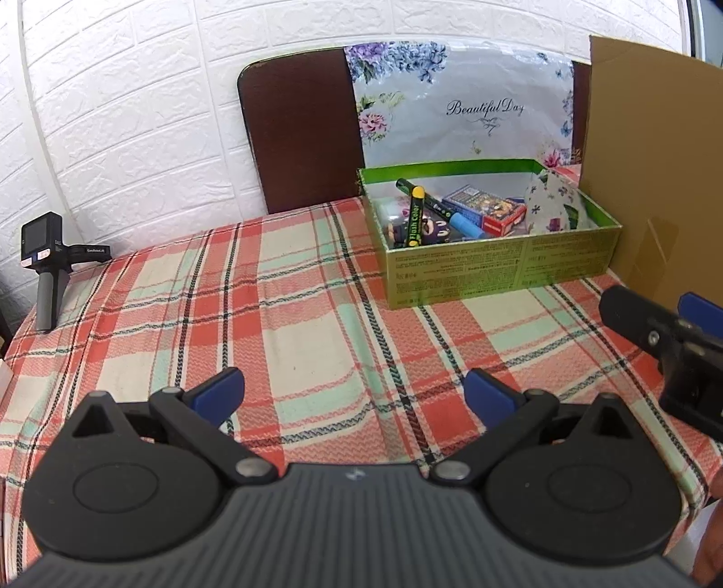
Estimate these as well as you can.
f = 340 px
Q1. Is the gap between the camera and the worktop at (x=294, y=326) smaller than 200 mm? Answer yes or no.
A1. No

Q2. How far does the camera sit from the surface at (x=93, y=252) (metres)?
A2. 0.437 m

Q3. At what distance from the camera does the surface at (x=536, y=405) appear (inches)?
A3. 3.2 in

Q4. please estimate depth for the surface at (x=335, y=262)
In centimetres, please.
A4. 39.5 cm

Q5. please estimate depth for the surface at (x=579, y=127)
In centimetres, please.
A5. 55.2 cm

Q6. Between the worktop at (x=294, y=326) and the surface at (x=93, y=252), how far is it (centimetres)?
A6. 40.1 cm

